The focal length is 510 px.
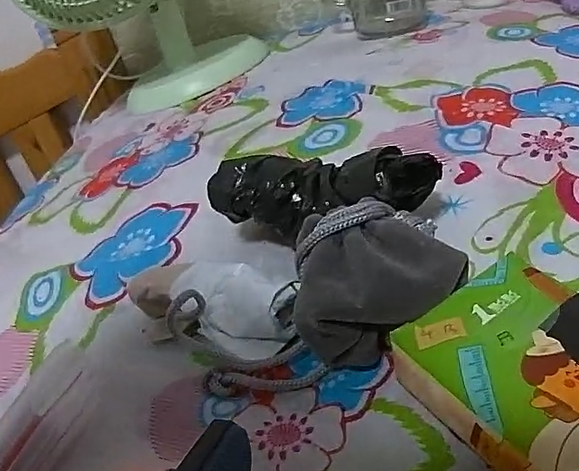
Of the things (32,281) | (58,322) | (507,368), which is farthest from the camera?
(32,281)

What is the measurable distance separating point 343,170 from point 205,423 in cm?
11.6

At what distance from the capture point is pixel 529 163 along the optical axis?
0.23 meters

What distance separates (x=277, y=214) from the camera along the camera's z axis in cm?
22.4

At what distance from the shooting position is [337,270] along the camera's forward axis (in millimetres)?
158

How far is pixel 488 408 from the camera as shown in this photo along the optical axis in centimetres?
11.3

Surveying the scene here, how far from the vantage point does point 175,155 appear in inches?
15.54

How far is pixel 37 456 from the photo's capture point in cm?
17.1

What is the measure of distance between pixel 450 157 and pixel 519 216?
2.53 inches

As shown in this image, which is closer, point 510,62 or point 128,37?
point 510,62

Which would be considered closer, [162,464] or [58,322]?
[162,464]

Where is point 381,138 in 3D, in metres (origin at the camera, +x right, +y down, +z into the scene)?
(0.053, -0.058, 0.300)

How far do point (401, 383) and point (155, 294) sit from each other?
12.1 centimetres

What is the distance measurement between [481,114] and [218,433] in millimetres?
250

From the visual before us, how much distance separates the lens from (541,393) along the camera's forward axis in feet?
0.36

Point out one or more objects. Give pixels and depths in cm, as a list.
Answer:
- green tissue pack [539, 383]: 11.3 cm
- grey drawstring pouch [371, 276]: 15.1 cm
- black plastic roll [312, 188]: 22.2 cm

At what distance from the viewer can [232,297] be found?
19.9 centimetres

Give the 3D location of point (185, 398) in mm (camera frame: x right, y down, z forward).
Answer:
(-42, 60, 189)
